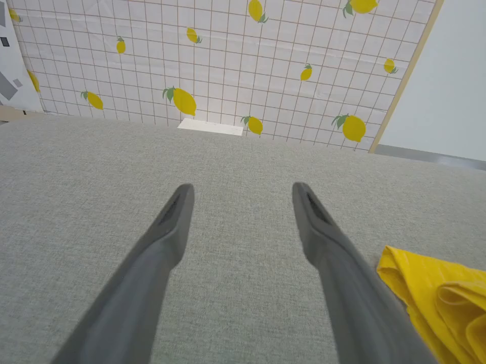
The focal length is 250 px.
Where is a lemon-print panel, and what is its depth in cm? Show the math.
Position in the image: (214, 61)
Opposite edges: (36, 76), (408, 76)
Size in the image = 408 - 36 = 372 px
Real size ~ 123.8 cm
Distance from the camera = focal length * real size / size in the image = 250 * 123.8 / 372 = 83.2 cm
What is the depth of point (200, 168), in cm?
28.4
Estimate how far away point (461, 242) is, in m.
0.226
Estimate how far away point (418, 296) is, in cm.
16.4
